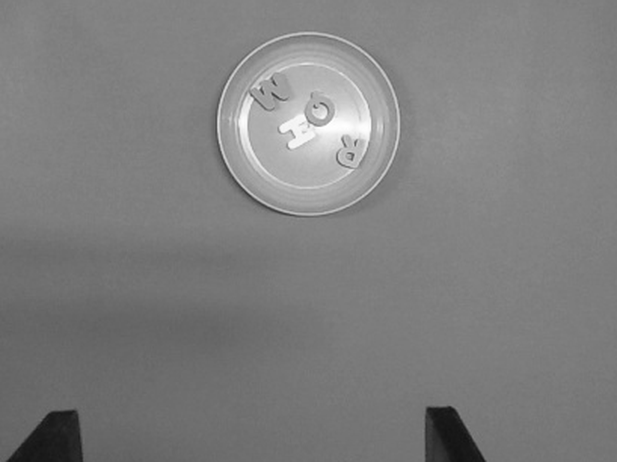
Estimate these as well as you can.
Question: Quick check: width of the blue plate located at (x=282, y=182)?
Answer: 202 mm

